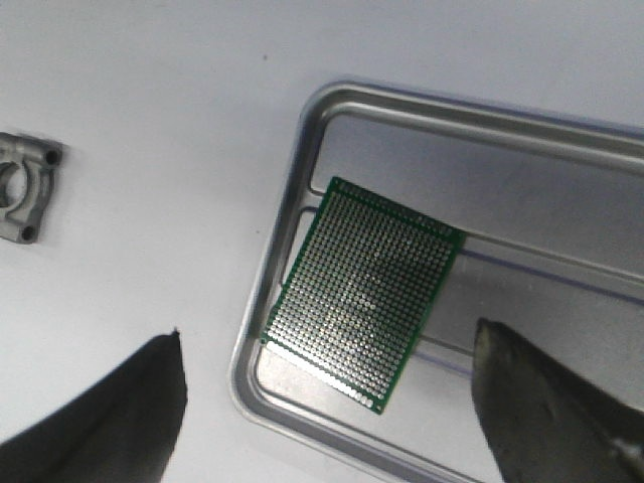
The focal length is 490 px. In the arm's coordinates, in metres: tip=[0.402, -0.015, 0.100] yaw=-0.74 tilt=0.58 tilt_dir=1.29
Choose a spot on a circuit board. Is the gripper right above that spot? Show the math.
Circuit board: at (349, 312)
Spot straight below the gripper: (383, 340)
Offset right in the picture ~ -0.013 m
Offset up in the picture ~ 0.011 m
Picture right, in the arm's axes = (cos(yaw), sin(yaw)) = (cos(-0.74), sin(-0.74)) = (0.738, -0.674)
Picture up, in the arm's axes = (-sin(yaw), cos(yaw)) = (0.674, 0.738)
Move = offset right * picture right + offset up * picture up = -0.013 * (0.738, -0.674) + 0.011 * (0.674, 0.738) = (-0.002, 0.017) m
New position = tip + move = (0.402, -0.015) + (-0.002, 0.017) = (0.400, 0.002) m
Length of the move = sqrt((-0.002)**2 + 0.017**2) = 0.017 m
Lined up (within 0.02 m)? 0.017 < 0.02, so yes
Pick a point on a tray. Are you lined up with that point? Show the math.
Tray: at (544, 190)
Spot straight below the gripper: (383, 340)
Offset right in the picture ~ 0.062 m
Offset up in the picture ~ 0.052 m
Picture right, in the arm's axes = (cos(yaw), sin(yaw)) = (cos(-0.74), sin(-0.74)) = (0.738, -0.674)
Picture up, in the arm's axes = (-sin(yaw), cos(yaw)) = (0.674, 0.738)
Move = offset right * picture right + offset up * picture up = 0.062 * (0.738, -0.674) + 0.052 * (0.674, 0.738) = (0.081, -0.003) m
New position = tip + move = (0.402, -0.015) + (0.081, -0.003) = (0.483, -0.018) m
Length of the move = sqrt(0.081**2 + (-0.003)**2) = 0.081 m
Lined up (within 0.02 m)? 0.081 >= 0.02, so no
